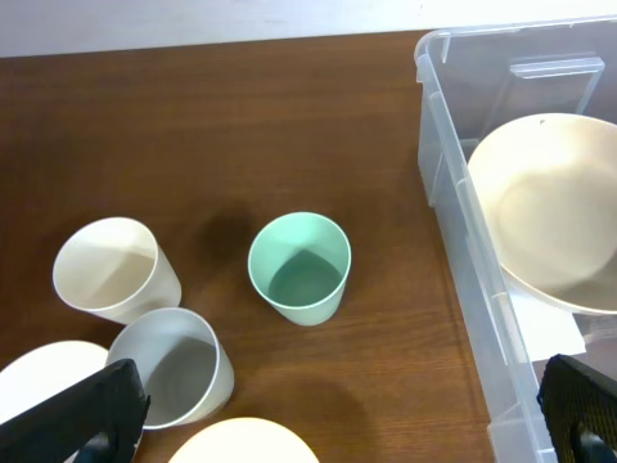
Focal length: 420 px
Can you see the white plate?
yes
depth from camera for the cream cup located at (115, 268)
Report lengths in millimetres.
I'd estimate 379 mm.
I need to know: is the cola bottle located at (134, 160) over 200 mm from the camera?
This image doesn't seem to have a cola bottle in it.
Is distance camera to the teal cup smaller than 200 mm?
no
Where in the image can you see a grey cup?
(172, 367)
